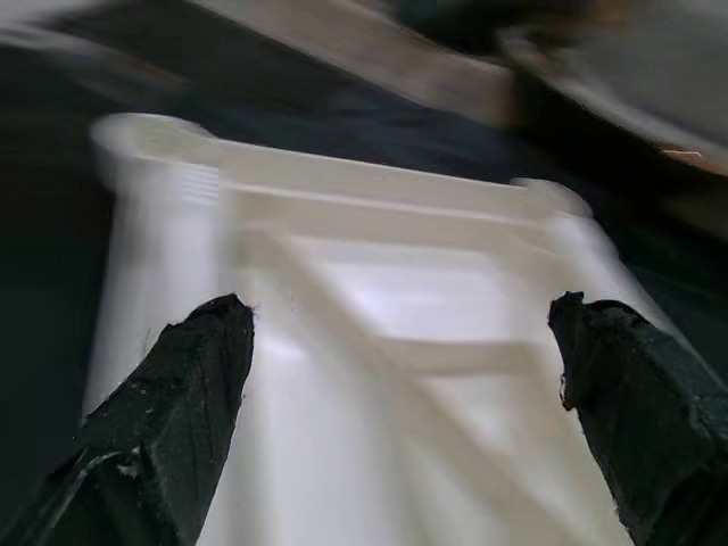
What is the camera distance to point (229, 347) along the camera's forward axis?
8.9 cm

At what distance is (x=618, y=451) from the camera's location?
0.078m

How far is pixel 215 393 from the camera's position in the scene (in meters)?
0.080

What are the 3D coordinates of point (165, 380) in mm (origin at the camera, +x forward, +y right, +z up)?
(69, -30, -17)

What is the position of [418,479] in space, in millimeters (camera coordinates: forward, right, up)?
(198, 23, -91)

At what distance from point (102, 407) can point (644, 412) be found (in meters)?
0.081

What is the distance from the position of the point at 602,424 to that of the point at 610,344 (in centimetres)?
1.5

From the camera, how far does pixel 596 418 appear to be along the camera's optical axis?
86mm

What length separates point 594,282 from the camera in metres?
0.278

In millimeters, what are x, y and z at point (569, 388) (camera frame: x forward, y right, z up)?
(96, 43, -25)

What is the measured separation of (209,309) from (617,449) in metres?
0.079

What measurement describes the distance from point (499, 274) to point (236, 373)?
23.1 centimetres

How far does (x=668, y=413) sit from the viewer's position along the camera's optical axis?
0.066 meters

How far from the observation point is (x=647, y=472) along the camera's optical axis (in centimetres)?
7.1

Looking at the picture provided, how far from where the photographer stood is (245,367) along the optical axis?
0.099 meters

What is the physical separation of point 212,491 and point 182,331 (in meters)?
0.028

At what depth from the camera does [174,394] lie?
0.066 metres

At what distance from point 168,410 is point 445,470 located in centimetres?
16.7
